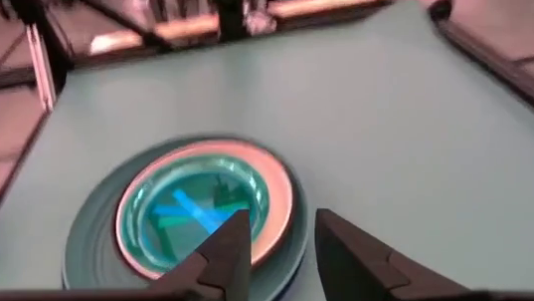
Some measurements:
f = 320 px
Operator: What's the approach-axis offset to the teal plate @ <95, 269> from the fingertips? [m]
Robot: 0.151
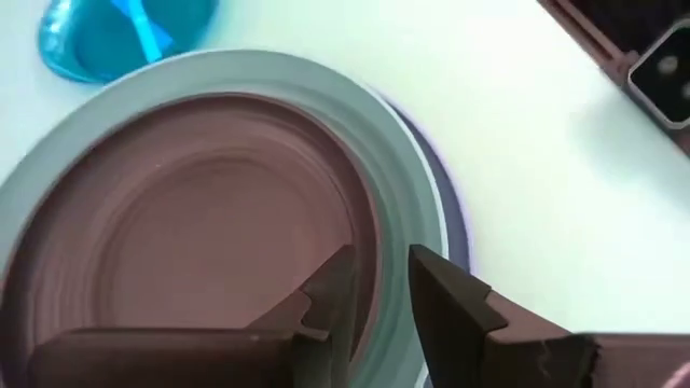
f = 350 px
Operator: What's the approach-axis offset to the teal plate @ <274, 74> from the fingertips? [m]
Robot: 0.117
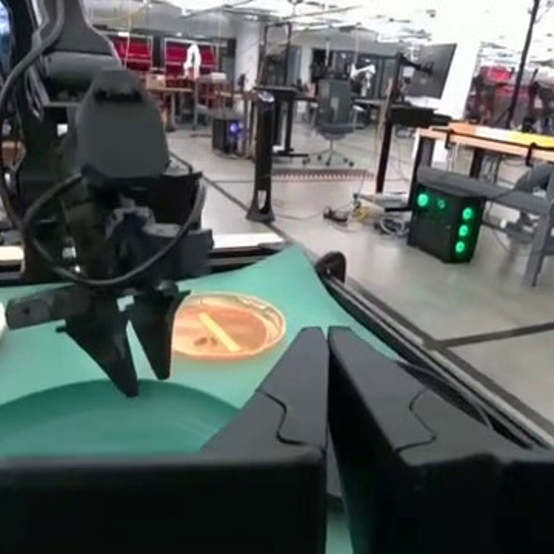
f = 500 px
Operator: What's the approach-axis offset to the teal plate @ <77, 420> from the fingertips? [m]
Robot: 0.231
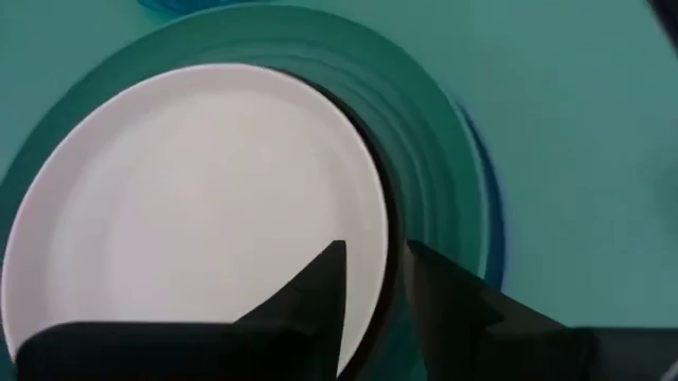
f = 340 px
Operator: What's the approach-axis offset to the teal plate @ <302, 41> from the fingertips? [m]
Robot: 0.109
